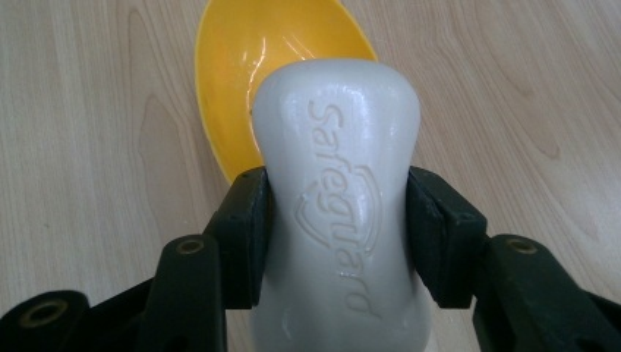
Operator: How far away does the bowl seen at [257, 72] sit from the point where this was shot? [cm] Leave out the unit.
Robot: 15.4
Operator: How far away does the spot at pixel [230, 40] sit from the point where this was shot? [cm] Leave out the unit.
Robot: 14.6
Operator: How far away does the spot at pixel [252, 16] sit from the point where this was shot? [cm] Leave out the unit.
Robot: 15.0
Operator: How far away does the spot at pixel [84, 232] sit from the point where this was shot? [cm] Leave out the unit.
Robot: 16.2
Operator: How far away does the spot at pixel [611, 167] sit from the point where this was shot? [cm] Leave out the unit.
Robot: 19.1
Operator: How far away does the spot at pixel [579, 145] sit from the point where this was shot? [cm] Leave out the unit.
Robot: 19.3
